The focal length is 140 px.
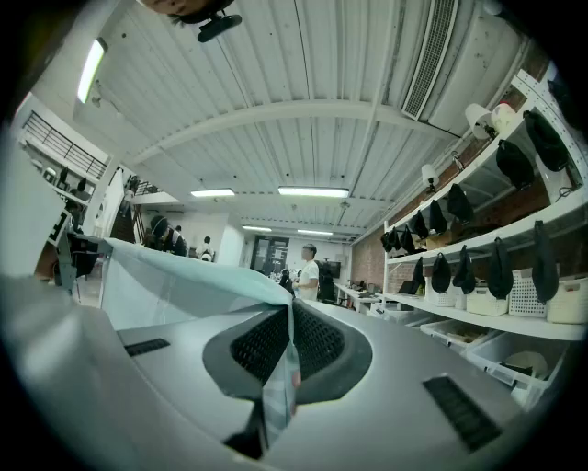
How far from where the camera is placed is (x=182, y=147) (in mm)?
1889

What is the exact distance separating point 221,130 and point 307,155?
1.330 m

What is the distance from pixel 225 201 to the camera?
3687mm

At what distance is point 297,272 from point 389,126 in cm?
416.2

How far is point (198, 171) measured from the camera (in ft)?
8.524

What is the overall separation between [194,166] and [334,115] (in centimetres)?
283.5

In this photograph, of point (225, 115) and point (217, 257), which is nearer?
point (225, 115)

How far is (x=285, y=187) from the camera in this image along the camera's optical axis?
2.311 m

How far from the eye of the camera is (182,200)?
13.060 feet

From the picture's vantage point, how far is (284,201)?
3465 millimetres

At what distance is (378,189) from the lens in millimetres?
2461

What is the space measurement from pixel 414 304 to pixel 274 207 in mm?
3792

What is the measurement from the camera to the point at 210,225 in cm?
479.5

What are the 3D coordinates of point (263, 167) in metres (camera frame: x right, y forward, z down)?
(-0.561, 2.392, -1.186)

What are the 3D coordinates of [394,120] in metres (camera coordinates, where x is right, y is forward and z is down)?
(0.997, 0.972, -1.114)

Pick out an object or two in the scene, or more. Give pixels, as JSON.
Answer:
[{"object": "cloth", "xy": [175, 281]}]

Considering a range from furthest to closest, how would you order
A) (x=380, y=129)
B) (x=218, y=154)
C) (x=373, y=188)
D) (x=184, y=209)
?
1. (x=184, y=209)
2. (x=373, y=188)
3. (x=218, y=154)
4. (x=380, y=129)

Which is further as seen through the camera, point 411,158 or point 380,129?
point 411,158
